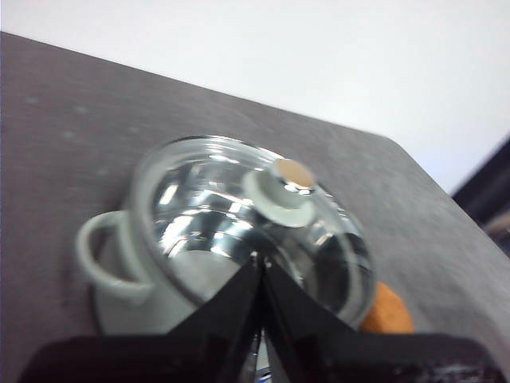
How far does the hand need to go straight ahead to be even with the lid near (217, 201) in m? Answer in JSON. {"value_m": 0.259}
Is the lid near (217, 201) sitting left or right of the fingertips? Answer in JSON. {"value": "left"}
